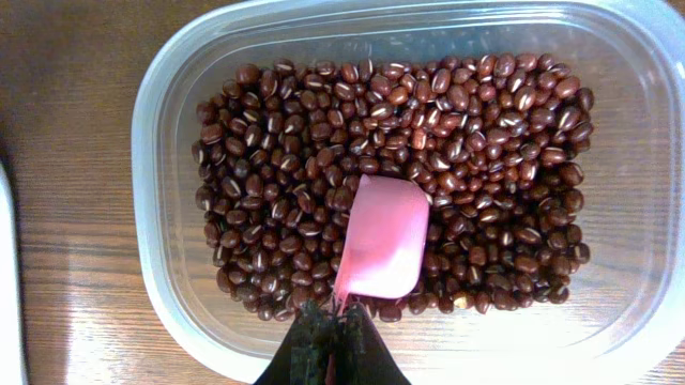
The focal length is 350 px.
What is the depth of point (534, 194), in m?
0.125
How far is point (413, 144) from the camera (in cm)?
12.5
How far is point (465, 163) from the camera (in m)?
0.126
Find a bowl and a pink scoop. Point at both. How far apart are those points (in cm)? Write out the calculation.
Bowl: pixel (258, 30), depth ~ 10.4 cm
Pink scoop: pixel (379, 268), depth ~ 10.3 cm
Difference in the image plane ~ 8.0 cm
Depth difference = 10.4 - 10.3 = 0.1 cm
Total distance = sqrt(difference in the image plane**2 + depth difference**2) = sqrt(8.0**2 + 0.1**2) = 8.0 cm
